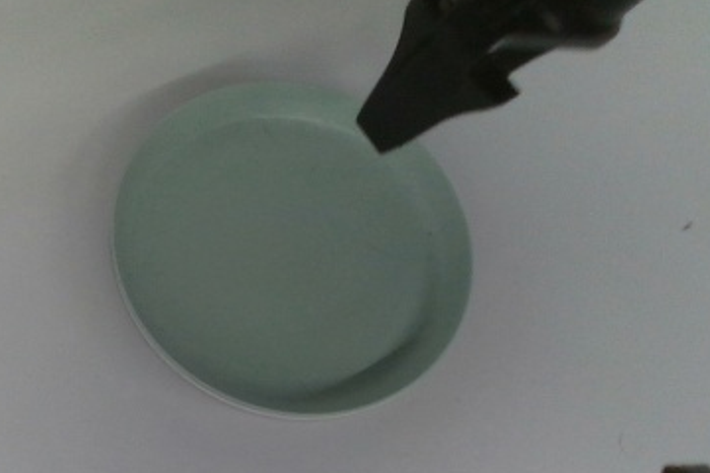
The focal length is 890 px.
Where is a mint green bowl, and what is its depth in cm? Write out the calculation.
Location: (290, 235)
Opposite edges: (141, 150), (439, 354)
Apparent size = √((439 − 141)² + (354 − 150)²) = 361 px
True size ≈ 19.0 cm
Distance = focal length × true size / apparent size = 890 × 19.0 / 361 = 46.8 cm
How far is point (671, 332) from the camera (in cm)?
50.7
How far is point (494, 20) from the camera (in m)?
0.33
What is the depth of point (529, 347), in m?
0.49
